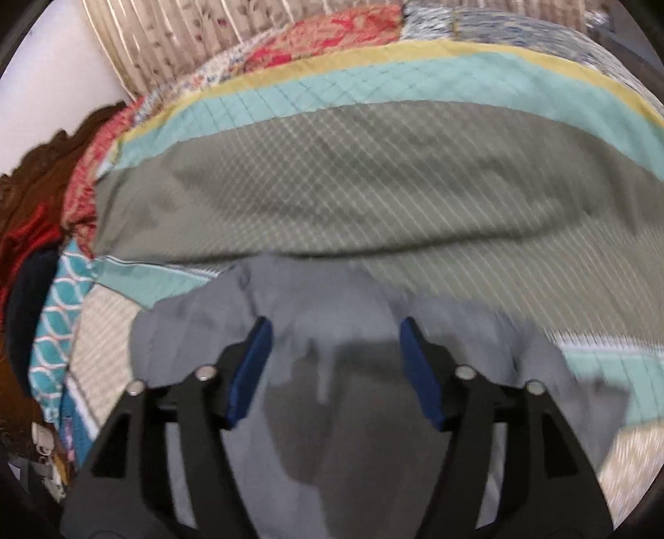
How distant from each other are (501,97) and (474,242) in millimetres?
157

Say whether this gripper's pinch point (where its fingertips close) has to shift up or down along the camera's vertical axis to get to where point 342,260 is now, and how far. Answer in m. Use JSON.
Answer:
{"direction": "up", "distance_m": 0.040}

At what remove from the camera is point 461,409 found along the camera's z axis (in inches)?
2.39

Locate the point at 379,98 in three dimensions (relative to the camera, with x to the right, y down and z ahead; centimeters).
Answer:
(4.9, -17.3, 22.5)

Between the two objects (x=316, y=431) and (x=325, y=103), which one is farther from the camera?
(x=325, y=103)

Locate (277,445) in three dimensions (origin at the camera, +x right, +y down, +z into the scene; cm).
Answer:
(-3.9, 13.0, 14.5)

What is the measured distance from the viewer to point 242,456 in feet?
0.476

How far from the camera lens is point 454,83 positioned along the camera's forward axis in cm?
18.9

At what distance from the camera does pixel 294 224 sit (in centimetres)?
29.0

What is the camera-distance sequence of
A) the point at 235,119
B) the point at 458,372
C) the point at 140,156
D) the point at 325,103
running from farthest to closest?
the point at 140,156
the point at 235,119
the point at 325,103
the point at 458,372

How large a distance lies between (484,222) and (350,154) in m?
0.154

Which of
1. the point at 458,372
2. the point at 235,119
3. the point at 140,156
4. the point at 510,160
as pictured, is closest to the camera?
the point at 458,372

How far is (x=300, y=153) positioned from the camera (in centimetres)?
26.9

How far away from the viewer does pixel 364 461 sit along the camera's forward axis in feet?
0.417

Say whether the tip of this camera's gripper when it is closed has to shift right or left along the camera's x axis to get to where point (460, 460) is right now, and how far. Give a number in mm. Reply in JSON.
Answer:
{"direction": "right", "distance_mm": 30}

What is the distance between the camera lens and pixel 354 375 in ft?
0.547

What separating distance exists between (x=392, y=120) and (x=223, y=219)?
248mm

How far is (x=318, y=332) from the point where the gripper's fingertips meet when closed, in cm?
6.6

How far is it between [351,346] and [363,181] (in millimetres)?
162

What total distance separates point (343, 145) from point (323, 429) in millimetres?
258

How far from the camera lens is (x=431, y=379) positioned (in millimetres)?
76

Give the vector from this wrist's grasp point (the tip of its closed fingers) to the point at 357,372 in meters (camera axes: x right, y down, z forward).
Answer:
(0.016, 0.039, 0.038)

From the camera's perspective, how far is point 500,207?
0.211 meters

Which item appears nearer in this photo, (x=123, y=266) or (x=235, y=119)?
(x=235, y=119)

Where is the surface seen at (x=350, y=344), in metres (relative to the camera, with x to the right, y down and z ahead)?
(0.013, 0.059, 0.181)

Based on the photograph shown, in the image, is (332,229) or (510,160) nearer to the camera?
(510,160)

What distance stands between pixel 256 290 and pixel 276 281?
0.023m
